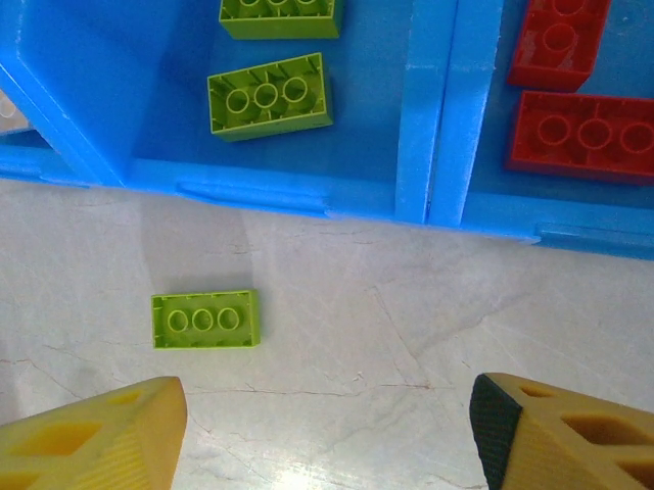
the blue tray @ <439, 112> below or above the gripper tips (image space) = above
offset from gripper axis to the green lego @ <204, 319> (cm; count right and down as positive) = (-6.9, 6.7)
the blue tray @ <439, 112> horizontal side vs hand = right
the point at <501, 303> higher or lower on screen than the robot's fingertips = higher
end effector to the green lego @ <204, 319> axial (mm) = 120
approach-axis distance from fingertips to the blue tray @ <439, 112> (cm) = 5.3
